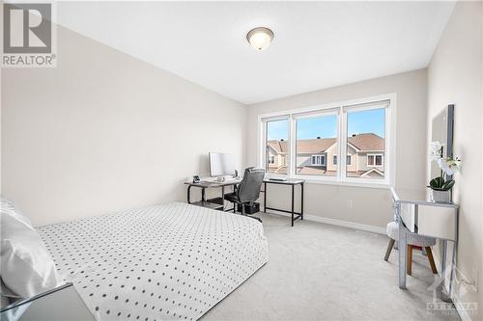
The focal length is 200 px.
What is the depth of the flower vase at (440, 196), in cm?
164.1
